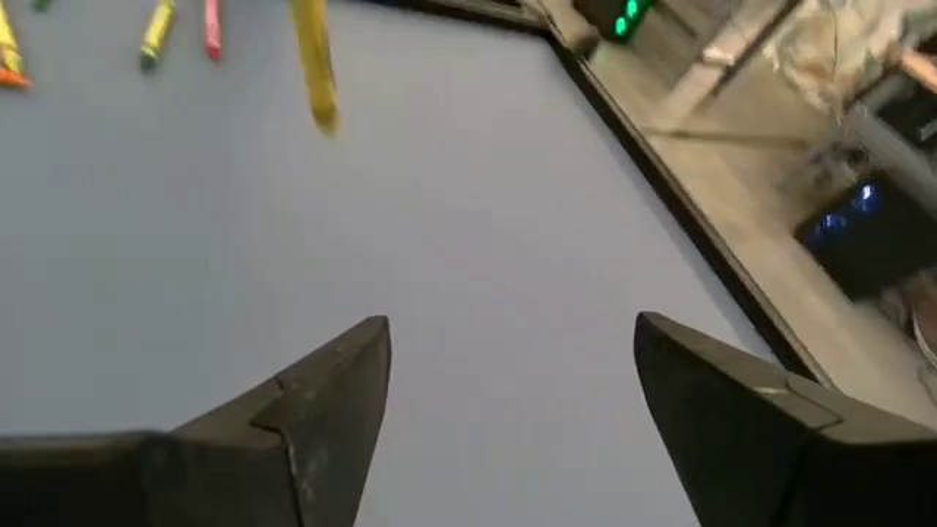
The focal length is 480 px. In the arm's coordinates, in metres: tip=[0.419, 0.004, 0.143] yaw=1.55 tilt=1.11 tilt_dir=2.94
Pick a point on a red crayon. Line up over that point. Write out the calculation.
Red crayon: pixel (215, 30)
Going straight down, the gripper lands at: (376, 505)
Gap right in the picture ≈ -0.174 m
Gap up in the picture ≈ 0.320 m
Picture right, in the arm's axes = (cos(yaw), sin(yaw)) = (cos(1.55), sin(1.55)) = (0.021, 1.000)
Picture up, in the arm's axes = (-sin(yaw), cos(yaw)) = (-1.000, 0.021)
Move = gap right * picture right + gap up * picture up = -0.174 * (0.021, 1.000) + 0.320 * (-1.000, 0.021) = (-0.324, -0.167) m
Goal = tip + move = (0.419, 0.004) + (-0.324, -0.167) = (0.095, -0.163) m
Length of the move = sqrt((-0.324)^2 + (-0.167)^2) = 0.365 m
Already lined up (within 0.02 m)? 0.365 >= 0.02, so no
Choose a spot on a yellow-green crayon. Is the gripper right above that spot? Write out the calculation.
Yellow-green crayon: pixel (157, 41)
Going straight down, the gripper lands at: (376, 505)
Gap right in the picture ≈ -0.200 m
Gap up in the picture ≈ 0.283 m
Picture right, in the arm's axes = (cos(yaw), sin(yaw)) = (cos(1.55), sin(1.55)) = (0.021, 1.000)
Picture up, in the arm's axes = (-sin(yaw), cos(yaw)) = (-1.000, 0.021)
Move = gap right * picture right + gap up * picture up = -0.200 * (0.021, 1.000) + 0.283 * (-1.000, 0.021) = (-0.287, -0.194) m
Goal = tip + move = (0.419, 0.004) + (-0.287, -0.194) = (0.132, -0.190) m
Length of the move = sqrt((-0.287)^2 + (-0.194)^2) = 0.346 m
Lined up (within 0.02 m)? 0.346 >= 0.02, so no
